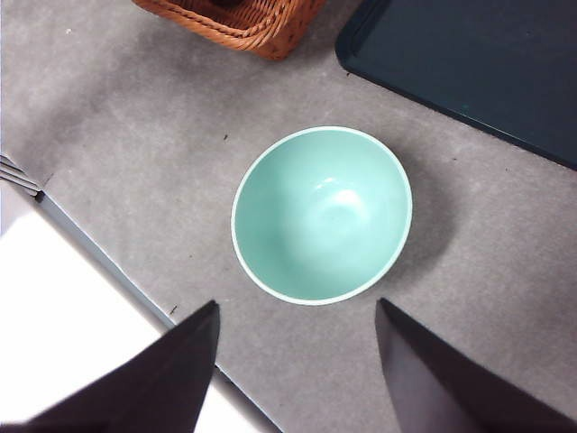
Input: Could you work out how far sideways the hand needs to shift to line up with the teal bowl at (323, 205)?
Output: 0.021 meters right
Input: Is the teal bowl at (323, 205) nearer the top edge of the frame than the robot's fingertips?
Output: yes
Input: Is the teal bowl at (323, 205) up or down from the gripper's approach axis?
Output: down
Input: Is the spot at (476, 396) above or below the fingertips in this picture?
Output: below
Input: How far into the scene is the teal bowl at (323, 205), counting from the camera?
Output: 0.314 meters
